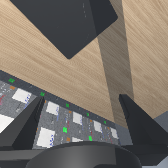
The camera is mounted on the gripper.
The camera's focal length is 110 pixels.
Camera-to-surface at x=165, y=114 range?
220 cm.
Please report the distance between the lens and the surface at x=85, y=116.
77 cm.
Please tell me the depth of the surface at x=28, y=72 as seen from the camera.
45 cm.
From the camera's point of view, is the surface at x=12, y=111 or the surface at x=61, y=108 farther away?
The surface at x=61, y=108.
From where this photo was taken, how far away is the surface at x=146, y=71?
48 cm.
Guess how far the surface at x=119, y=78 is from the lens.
49 cm.
